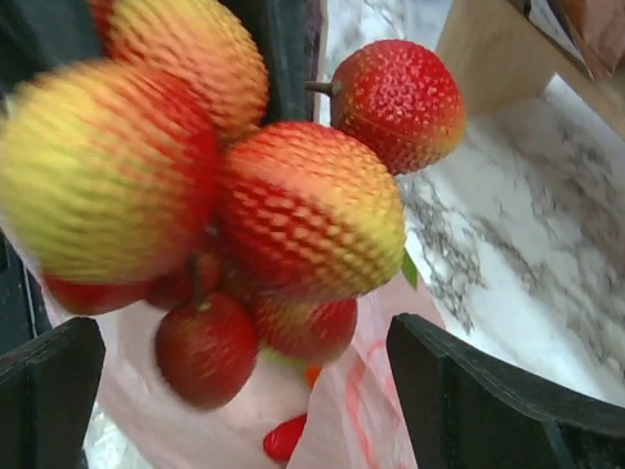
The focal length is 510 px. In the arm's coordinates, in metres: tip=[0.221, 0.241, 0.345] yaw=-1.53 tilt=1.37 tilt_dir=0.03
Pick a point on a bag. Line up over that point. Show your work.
Bag: at (224, 465)
Spot straight below the gripper: (245, 327)
Error right in the image ~ -0.026 m
Error up in the image ~ -0.002 m
Image right, in the arm's axes = (cos(yaw), sin(yaw)) = (cos(-1.53), sin(-1.53)) = (0.041, -0.999)
Image up, in the arm's axes = (-sin(yaw), cos(yaw)) = (0.999, 0.041)
Move = error right * image right + error up * image up = -0.026 * (0.041, -0.999) + (-0.002) * (0.999, 0.041) = (-0.003, 0.026) m
Goal = tip + move = (0.221, 0.241) + (-0.003, 0.026) = (0.218, 0.267) m
Distance to move = sqrt((-0.003)**2 + 0.026**2) = 0.026 m
Lined up before moving (within 0.02 m)? 0.026 >= 0.02, so no
